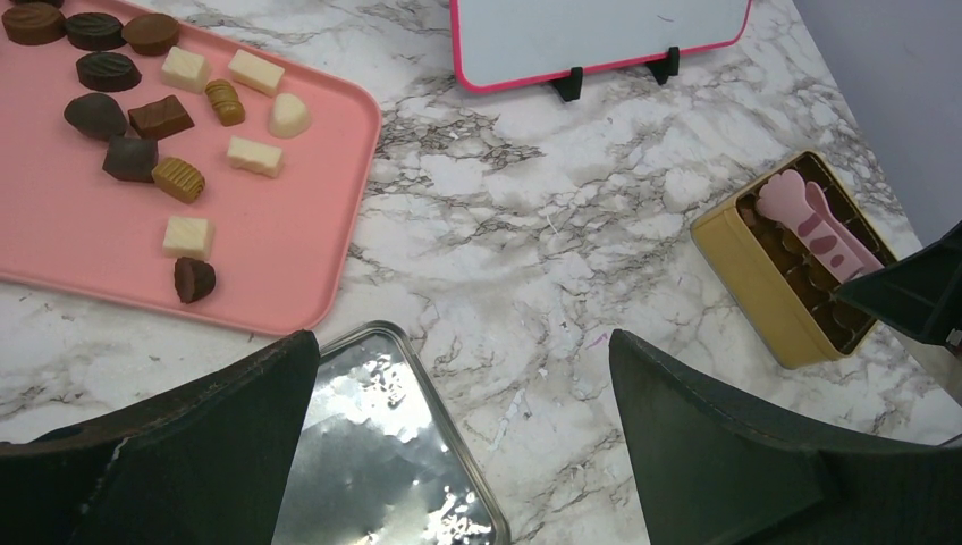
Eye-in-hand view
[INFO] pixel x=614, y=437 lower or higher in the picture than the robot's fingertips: lower
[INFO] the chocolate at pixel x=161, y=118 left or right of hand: left
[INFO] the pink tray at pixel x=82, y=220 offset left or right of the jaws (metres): 0.250 to the left
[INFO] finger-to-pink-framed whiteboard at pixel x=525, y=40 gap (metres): 0.381
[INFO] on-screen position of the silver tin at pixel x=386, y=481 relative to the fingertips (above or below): below
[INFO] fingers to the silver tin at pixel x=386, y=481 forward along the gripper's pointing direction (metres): 0.024
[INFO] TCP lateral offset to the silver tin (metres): 0.058 to the left
